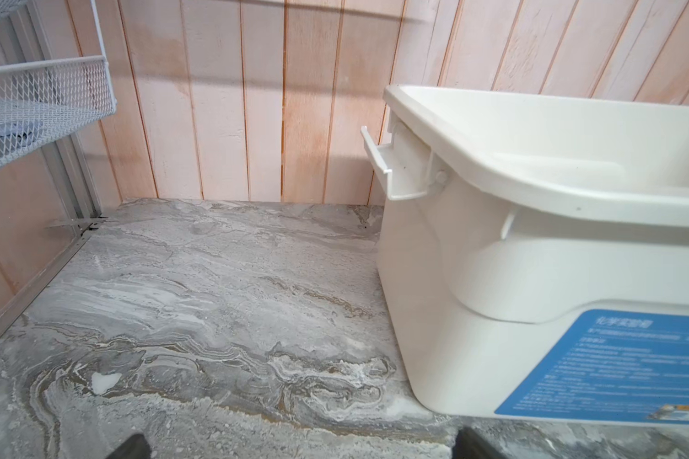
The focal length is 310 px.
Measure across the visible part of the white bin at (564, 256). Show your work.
True size: about 26.6 cm
Opposite edges: (550, 417), (562, 97)
Size in the image = sqrt((562 - 550)^2 + (417 - 97)^2) = 320 px
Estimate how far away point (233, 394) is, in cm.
23.0
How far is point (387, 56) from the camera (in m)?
0.391
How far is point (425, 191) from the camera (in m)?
0.179
